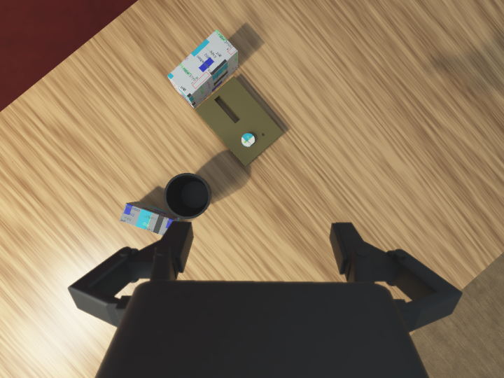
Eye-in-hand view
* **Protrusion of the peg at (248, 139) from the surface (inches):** 0.3 inches
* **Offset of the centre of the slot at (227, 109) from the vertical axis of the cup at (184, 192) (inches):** 5.7 inches
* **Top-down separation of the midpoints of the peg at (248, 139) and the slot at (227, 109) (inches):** 2.3 inches
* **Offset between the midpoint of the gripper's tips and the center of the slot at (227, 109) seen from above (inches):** 5.8 inches
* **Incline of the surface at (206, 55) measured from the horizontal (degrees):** 0 deg
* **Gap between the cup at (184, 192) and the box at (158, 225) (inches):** 0.4 inches
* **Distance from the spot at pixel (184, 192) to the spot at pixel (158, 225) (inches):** 2.8 inches
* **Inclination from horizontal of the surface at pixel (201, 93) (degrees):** 90 deg
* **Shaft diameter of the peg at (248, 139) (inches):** 0.8 inches
